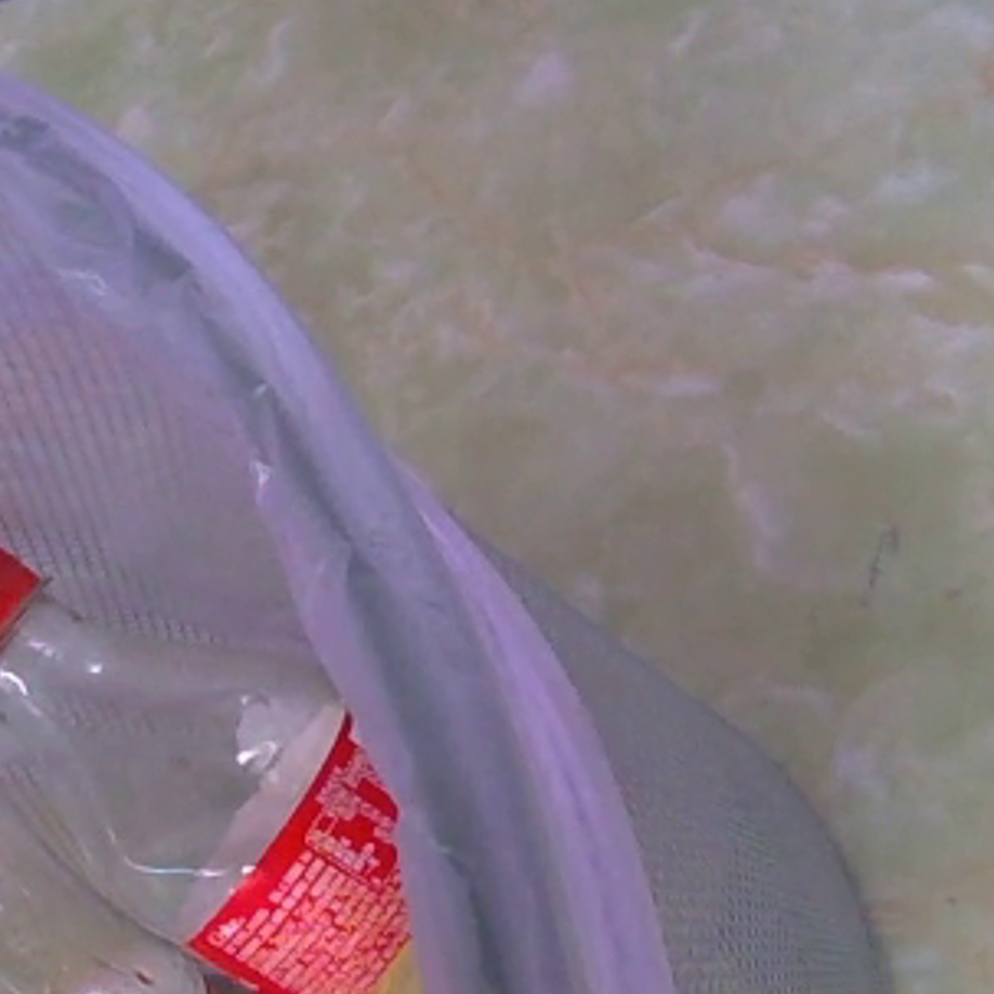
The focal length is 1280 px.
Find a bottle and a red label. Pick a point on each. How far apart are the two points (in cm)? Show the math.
Bottle: pixel (201, 775), depth ≈ 27.3 cm
Red label: pixel (310, 930), depth ≈ 25.2 cm
Offset in the image plane ≈ 3.9 cm
Depth offset = 27.3 - 25.2 = 2.1 cm
Distance = √(offset in the image plane² + depth offset²) = √(3.9² + 2.1²) = 4.4 cm
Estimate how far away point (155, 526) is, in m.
0.244
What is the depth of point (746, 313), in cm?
38.9
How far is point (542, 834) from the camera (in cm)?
8.8
